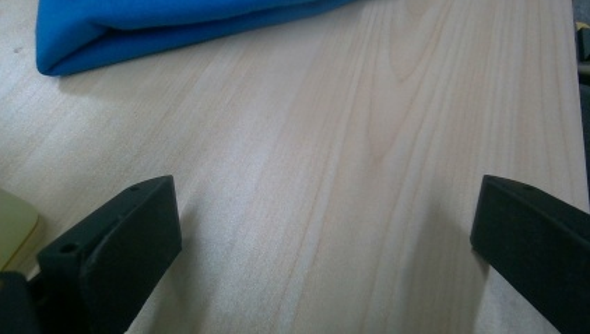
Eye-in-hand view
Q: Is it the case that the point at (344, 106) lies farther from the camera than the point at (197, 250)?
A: yes
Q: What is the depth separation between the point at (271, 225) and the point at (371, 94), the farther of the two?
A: 24 mm
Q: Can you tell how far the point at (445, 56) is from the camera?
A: 134 mm
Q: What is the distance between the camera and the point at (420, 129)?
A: 116 mm
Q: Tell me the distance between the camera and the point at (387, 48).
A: 136 mm
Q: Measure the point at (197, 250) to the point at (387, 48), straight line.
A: 115 mm
